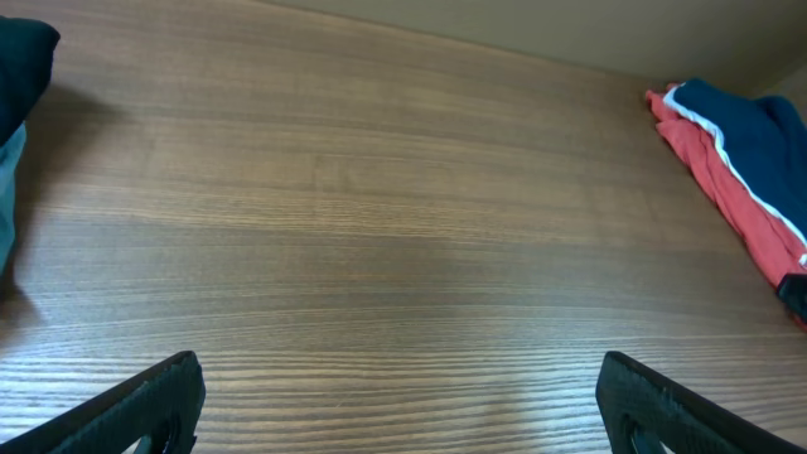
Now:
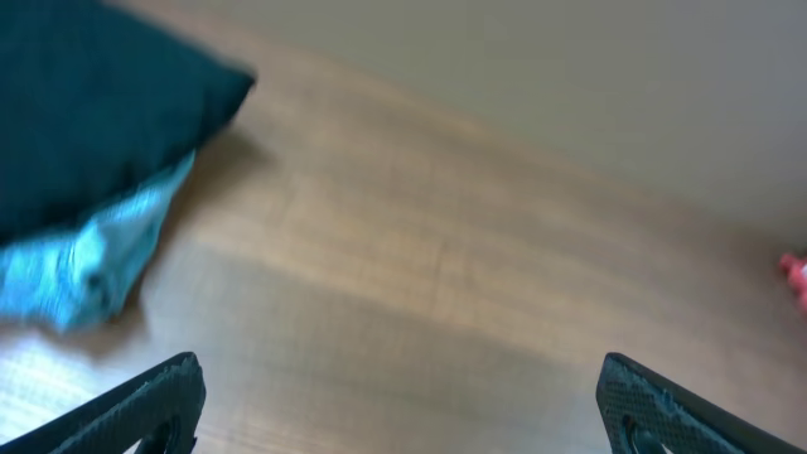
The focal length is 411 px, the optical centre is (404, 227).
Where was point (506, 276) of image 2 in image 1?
[382, 173]
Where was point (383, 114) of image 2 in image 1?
[234, 29]
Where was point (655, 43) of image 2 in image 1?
out of view
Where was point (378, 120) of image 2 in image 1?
[229, 38]
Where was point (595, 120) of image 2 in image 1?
out of view
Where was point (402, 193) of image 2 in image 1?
[268, 114]
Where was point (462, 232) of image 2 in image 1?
[334, 140]
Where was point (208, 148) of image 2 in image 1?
[41, 115]
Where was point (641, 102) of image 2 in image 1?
out of view
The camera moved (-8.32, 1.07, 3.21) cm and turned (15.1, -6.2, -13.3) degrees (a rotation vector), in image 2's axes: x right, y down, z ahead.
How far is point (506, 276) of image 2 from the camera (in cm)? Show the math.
Match in image 1: (382, 173)
Lens distortion: small
Without the rotation = (382, 173) rotated by (-15.1, 6.2, 13.3) degrees = (427, 283)
Parallax in x = 427 − 506 = -79 px
Pixels from centre = 427 − 404 = 23 px
Depth = (focal length × move right − pixels from centre × move ahead) / parallax = (411 × (-8.32) − 23 × 3.21) / (-79) = (-3419.52 − 73.83) / (-79) = -3493.35 / (-79) = 44.2 cm
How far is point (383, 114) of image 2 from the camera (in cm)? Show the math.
Match in image 1: (234, 29)
Lens distortion: small
Without the rotation = (234, 29) rotated by (-15.1, 6.2, 13.3) degrees = (328, 129)
Parallax in x = 328 − 383 = -55 px
Pixels from centre = 328 − 404 = -76 px
Depth = (focal length × move right − pixels from centre × move ahead) / parallax = (411 × (-8.32) − (-76) × 3.21) / (-55) = (-3419.52 − (-243.96)) / (-55) = -3175.56 / (-55) = 57.7 cm
